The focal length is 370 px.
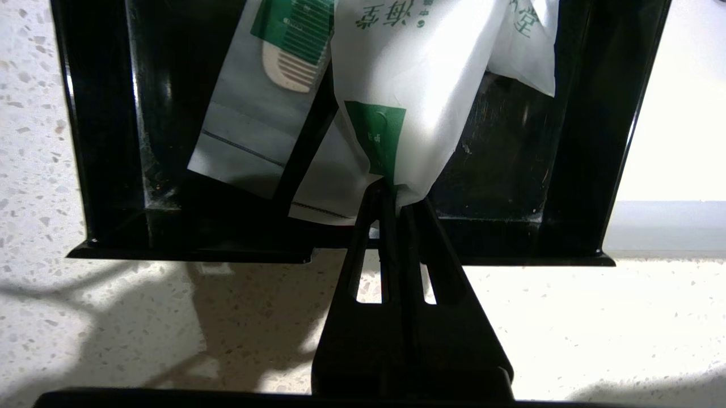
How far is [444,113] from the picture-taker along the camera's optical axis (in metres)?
0.12

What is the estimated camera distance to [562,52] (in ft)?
0.55

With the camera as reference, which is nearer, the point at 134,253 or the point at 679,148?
the point at 134,253

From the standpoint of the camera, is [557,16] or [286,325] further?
[286,325]

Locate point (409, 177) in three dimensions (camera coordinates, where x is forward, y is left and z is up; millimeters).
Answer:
(120, -15, 10)

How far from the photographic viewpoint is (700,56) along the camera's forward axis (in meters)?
0.19

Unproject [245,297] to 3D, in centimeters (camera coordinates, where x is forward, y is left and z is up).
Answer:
(19.9, 6.3, -4.8)

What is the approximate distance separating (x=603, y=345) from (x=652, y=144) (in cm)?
12.8

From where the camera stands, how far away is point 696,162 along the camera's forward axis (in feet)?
0.69

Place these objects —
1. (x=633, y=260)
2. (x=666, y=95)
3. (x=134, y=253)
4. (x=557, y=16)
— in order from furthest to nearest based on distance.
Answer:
(x=633, y=260), (x=666, y=95), (x=557, y=16), (x=134, y=253)

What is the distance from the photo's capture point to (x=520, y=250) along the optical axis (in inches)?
6.53

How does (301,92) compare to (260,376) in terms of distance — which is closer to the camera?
(301,92)

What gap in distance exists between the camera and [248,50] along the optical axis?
0.15m

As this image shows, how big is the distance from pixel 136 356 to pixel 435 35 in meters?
0.22

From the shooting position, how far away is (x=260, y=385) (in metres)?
0.21

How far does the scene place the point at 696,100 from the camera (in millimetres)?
200

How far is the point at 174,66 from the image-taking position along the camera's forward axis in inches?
6.15

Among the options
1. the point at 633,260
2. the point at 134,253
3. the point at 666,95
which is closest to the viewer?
the point at 134,253

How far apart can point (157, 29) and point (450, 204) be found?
5.94 inches

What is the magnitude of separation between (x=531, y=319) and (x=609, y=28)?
16.1 centimetres

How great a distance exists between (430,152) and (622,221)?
165 millimetres

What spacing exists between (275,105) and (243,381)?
0.517 feet

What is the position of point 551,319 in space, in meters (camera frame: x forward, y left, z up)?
(0.226, -0.116, -0.068)
